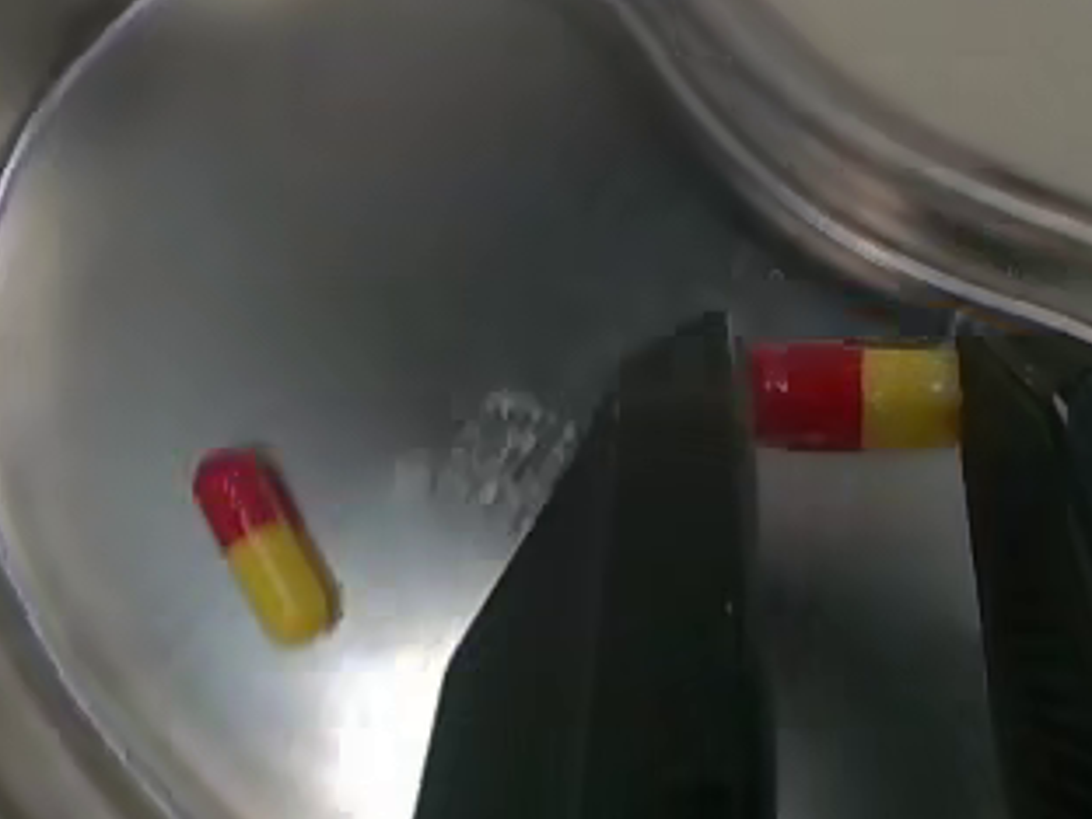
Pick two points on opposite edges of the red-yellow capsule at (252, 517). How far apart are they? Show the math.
Real size ≈ 2.3 cm
Endpoints: (220, 452), (312, 637)
Size in the image = √((312 - 220)² + (637 - 452)²) = 207 px
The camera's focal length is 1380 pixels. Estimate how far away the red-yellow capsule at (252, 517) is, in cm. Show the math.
Distance from the camera = focal length · real size / size in the image = 1380 · 2.3 / 207 = 15.3 cm
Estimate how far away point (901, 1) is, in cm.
16.9
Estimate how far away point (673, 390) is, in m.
0.085
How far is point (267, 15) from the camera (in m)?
0.170
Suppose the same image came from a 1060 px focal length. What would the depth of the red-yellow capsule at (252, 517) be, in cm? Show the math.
Distance from the camera = focal length · real size / size in the image = 1060 · 2.3 / 207 = 11.8 cm
